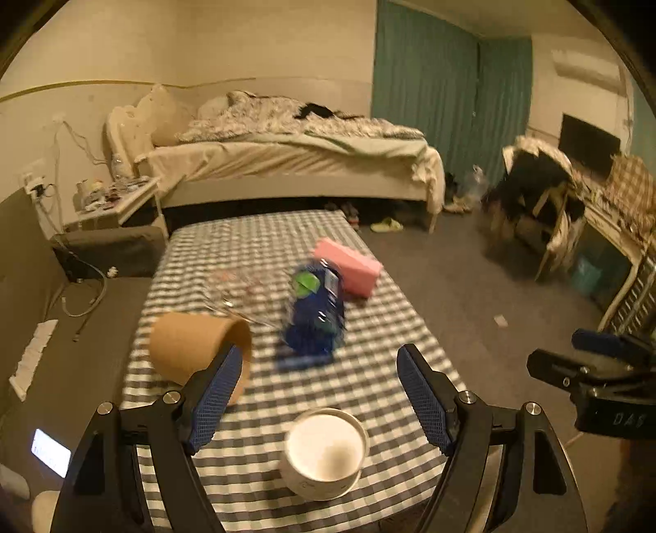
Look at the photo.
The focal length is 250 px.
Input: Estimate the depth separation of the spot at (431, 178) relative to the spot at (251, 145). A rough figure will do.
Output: approx. 0.2 meters
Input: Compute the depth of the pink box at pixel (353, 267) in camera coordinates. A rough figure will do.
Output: approx. 0.3 meters
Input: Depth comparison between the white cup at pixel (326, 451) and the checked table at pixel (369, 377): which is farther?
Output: the checked table
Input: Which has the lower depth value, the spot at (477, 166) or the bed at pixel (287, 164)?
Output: the bed at pixel (287, 164)
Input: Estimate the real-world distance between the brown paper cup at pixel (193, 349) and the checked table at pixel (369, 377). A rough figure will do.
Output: approx. 0.2 meters
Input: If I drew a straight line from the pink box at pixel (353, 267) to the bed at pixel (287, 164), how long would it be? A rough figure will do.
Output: approx. 1.2 meters
